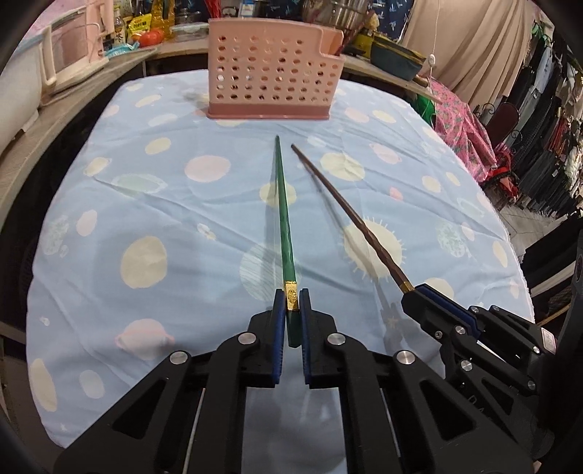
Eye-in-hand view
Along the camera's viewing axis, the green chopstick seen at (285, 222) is 173mm out.
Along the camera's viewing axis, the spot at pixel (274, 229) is 188mm out.
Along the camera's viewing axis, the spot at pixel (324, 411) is 116mm out.
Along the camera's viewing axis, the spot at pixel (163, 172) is 201mm out.
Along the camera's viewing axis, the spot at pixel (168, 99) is 293mm out.
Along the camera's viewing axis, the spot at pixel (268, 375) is 66mm out.
